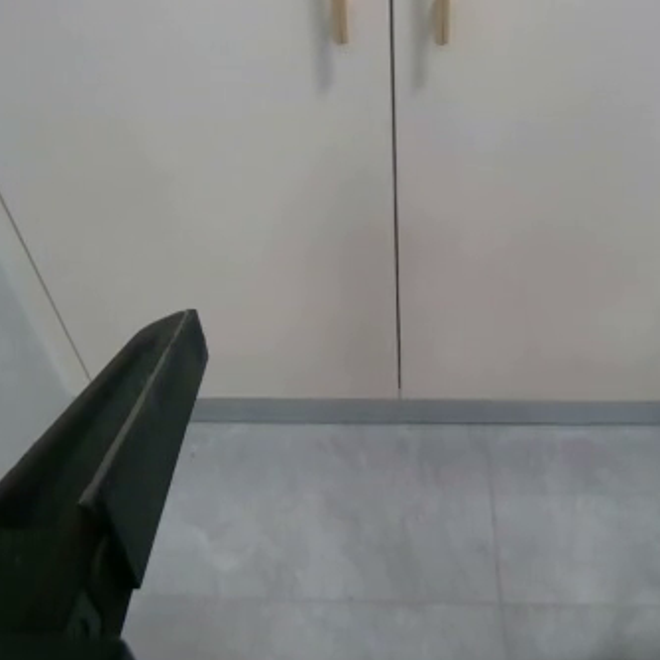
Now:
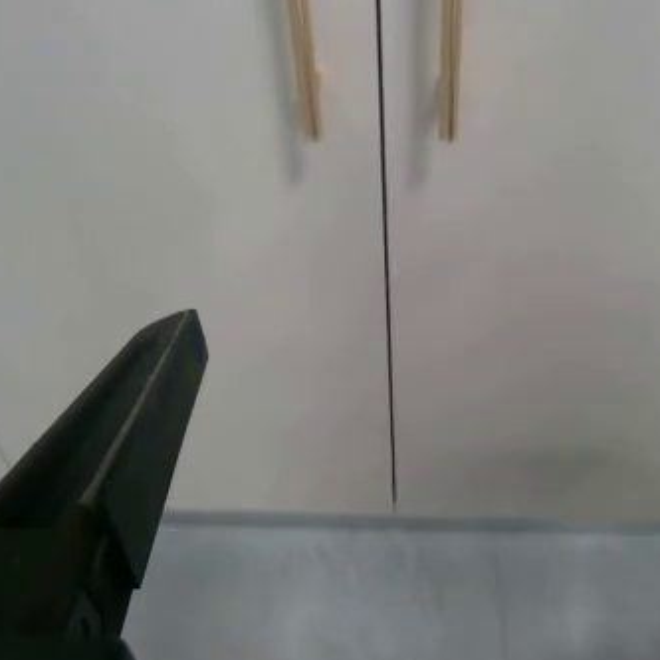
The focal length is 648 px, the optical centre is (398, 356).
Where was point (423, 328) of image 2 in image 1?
[422, 209]
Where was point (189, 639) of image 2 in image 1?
[225, 508]
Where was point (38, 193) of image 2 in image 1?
[127, 92]
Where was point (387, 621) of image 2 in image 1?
[394, 493]
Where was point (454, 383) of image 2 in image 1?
[448, 262]
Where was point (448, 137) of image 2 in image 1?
[442, 42]
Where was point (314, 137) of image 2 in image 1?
[340, 41]
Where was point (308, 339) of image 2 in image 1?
[331, 221]
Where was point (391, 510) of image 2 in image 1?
[396, 392]
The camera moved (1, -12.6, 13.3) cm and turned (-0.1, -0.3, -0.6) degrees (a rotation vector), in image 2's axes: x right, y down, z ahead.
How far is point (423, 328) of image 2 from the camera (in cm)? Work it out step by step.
In image 1: (422, 209)
Lens distortion: small
Corrected for the turn = (422, 209) rotated by (0.1, 0.3, 0.6) degrees = (427, 208)
Shift in y = 208 - 328 = -120 px
Pixels from centre = 208 - 356 = -148 px
Depth = (focal length * move down - pixels from centre * move ahead) / shift = (648 * (-12.6) - (-148) * 13.3) / (-120) = (-8164.8 - (-1968.4)) / (-120) = -6196.4 / (-120) = 51.6 cm
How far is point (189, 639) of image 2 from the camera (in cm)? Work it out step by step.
In image 1: (225, 508)
Lens distortion: small
Corrected for the turn = (225, 508) rotated by (0.1, 0.3, 0.6) degrees = (227, 505)
Shift in y = 505 - 639 = -134 px
Pixels from centre = 505 - 356 = 149 px
Depth = (focal length * move down - pixels from centre * move ahead) / shift = (648 * (-12.6) - 149 * 13.3) / (-134) = (-8164.8 - 1981.7) / (-134) = -10146.5 / (-134) = 75.7 cm
